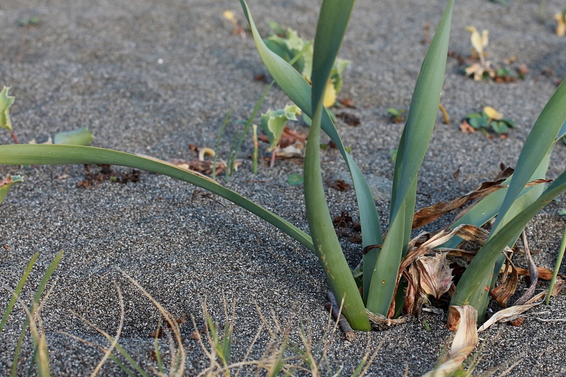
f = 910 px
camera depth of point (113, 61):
838 millimeters
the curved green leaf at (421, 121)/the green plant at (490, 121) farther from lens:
the green plant
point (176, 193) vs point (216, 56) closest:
point (176, 193)
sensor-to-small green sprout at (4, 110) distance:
643 millimeters
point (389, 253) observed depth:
509 millimeters
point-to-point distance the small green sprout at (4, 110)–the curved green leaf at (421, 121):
318 millimeters
